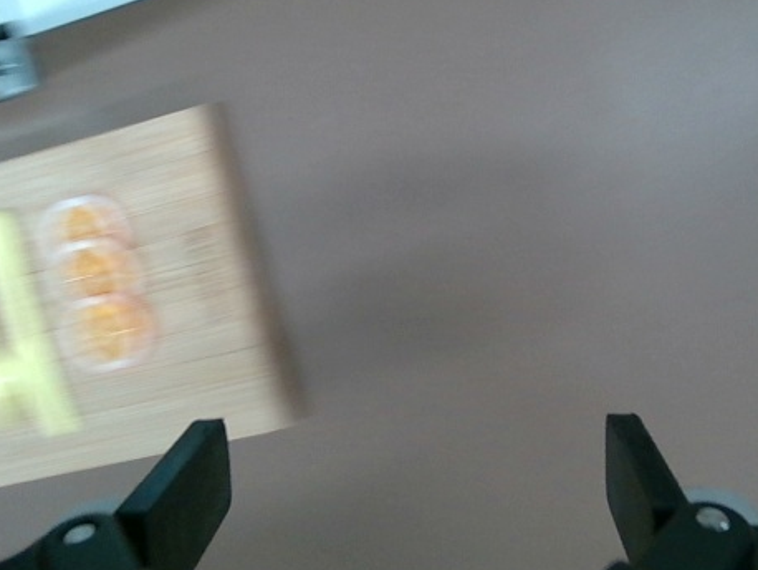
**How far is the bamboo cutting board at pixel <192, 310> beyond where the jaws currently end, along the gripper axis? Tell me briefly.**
Looks like 29.3 centimeters.

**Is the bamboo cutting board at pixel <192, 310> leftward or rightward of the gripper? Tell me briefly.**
Left, as far as I can tell.

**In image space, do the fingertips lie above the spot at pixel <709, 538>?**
Yes.

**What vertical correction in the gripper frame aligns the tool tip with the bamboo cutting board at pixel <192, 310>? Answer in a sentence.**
You'd move 5.9 centimeters down.

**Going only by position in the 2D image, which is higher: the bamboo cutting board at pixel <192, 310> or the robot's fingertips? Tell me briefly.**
In the 2D image, the bamboo cutting board at pixel <192, 310> appears higher than the robot's fingertips.

